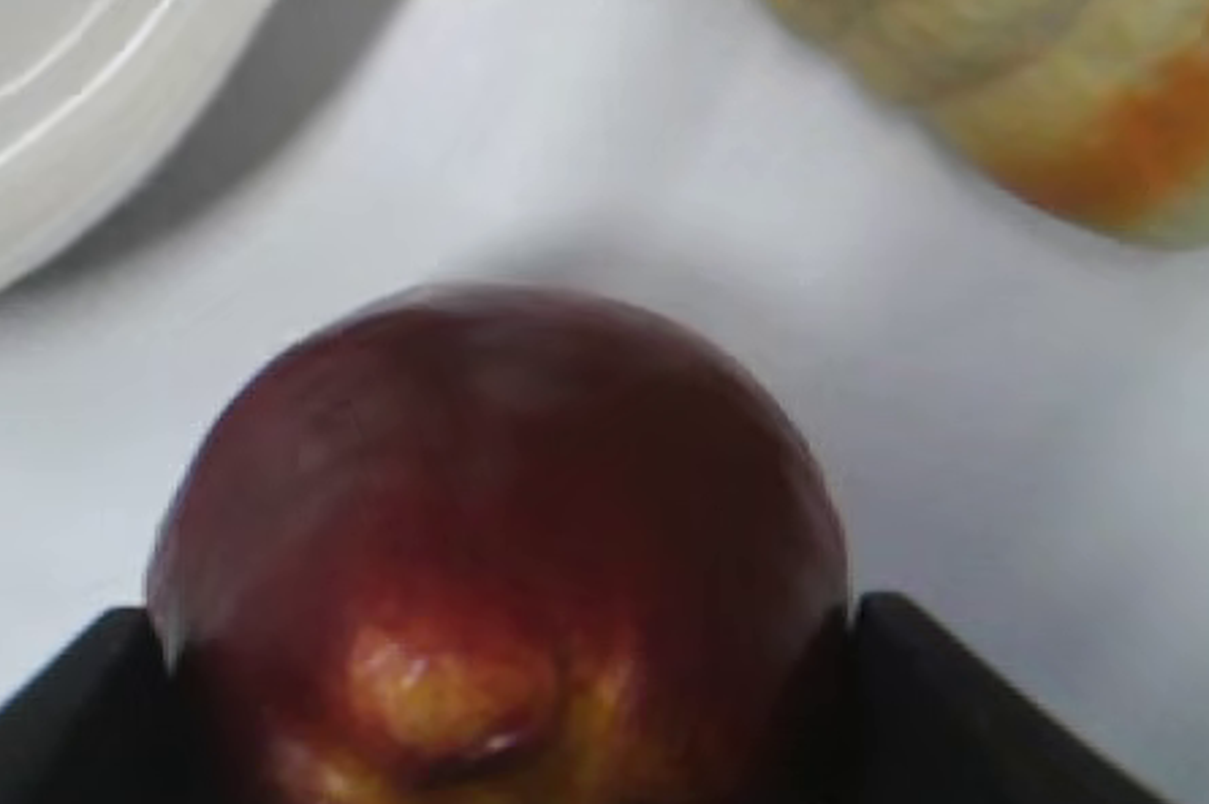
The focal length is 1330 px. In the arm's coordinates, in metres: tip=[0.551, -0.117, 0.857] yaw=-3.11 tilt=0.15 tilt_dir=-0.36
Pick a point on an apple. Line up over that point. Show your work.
Apple: at (495, 664)
Spot straight below the gripper: (509, 716)
Offset right in the picture ≈ 0.002 m
Offset up in the picture ≈ 0.017 m
Picture right, in the arm's axes = (cos(yaw), sin(yaw)) = (cos(-3.11), sin(-3.11)) = (-1.000, -0.032)
Picture up, in the arm's axes = (-sin(yaw), cos(yaw)) = (0.032, -1.000)
Move = offset right × picture right + offset up × picture up = 0.002 × (-1.000, -0.032) + 0.017 × (0.032, -1.000) = (-0.001, -0.017) m
Target = tip + move = (0.551, -0.117) + (-0.001, -0.017) = (0.550, -0.134) m
Length of the move = √((-0.001)² + (-0.017)²) = 0.017 m
Lined up before the move (within 0.02 m)? 0.017 < 0.02, so yes
